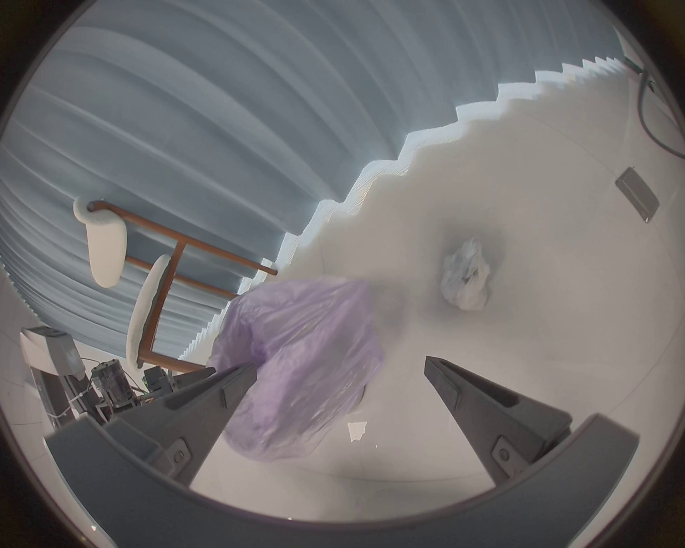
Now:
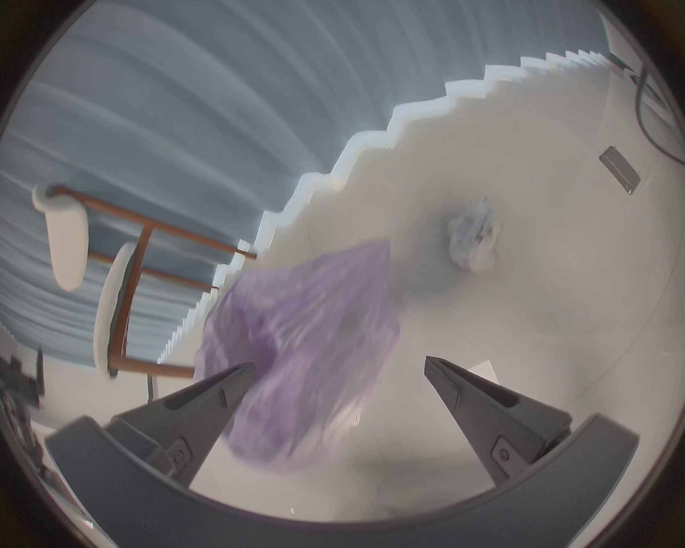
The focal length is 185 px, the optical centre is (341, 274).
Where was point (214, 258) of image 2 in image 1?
[240, 271]
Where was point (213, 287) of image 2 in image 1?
[237, 296]
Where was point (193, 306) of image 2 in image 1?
[218, 312]
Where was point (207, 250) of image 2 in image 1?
[233, 265]
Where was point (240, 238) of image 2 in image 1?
[263, 256]
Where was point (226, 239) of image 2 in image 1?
[250, 256]
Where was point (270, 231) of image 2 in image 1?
[291, 251]
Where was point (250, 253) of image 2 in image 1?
[272, 269]
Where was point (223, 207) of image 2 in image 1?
[248, 228]
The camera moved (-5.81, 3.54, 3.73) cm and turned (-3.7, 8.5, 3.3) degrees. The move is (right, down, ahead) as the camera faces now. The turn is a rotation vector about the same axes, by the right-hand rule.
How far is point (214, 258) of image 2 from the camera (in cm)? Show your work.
Match in image 1: (240, 271)
Lens distortion: too large to triangulate
Depth ≈ 72.0 cm
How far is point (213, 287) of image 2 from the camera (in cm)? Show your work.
Match in image 1: (237, 296)
Lens distortion: too large to triangulate
Depth ≈ 79.6 cm
